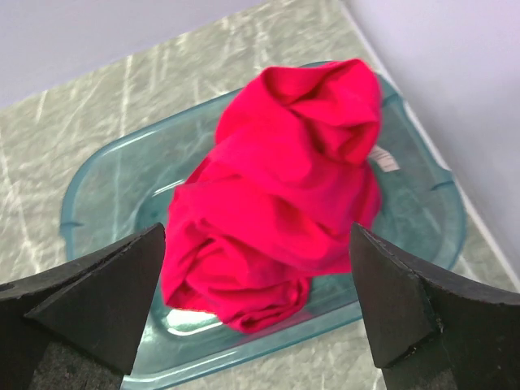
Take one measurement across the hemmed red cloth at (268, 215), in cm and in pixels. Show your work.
Physical span ≈ 26.5 cm
Edge pixels: (220, 320), (341, 62)
Span in the image = √((341 − 220)² + (320 − 62)²) = 285 px
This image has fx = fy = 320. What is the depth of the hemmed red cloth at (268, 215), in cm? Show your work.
Depth = focal length × physical span ÷ span in the image = 320 × 26.5 ÷ 285 = 29.8 cm
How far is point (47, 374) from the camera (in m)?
0.074
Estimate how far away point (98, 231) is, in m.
0.367
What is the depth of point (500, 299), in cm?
6.5
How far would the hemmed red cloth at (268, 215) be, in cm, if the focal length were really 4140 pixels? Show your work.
Depth = focal length × physical span ÷ span in the image = 4140 × 26.5 ÷ 285 = 384.9 cm
